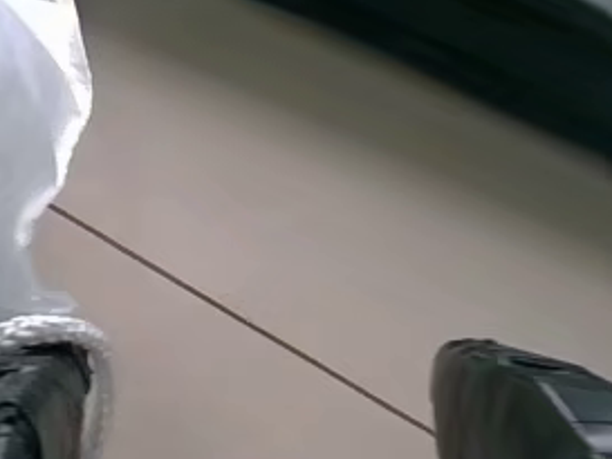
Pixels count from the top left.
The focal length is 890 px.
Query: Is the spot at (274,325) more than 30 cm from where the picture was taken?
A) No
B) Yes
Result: A
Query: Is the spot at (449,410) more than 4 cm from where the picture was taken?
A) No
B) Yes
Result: B
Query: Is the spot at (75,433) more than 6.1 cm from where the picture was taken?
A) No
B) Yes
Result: B
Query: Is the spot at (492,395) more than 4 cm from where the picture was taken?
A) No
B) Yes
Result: B
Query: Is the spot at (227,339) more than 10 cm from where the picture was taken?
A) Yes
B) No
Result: A
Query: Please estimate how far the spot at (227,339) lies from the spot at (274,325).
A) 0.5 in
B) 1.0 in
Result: A
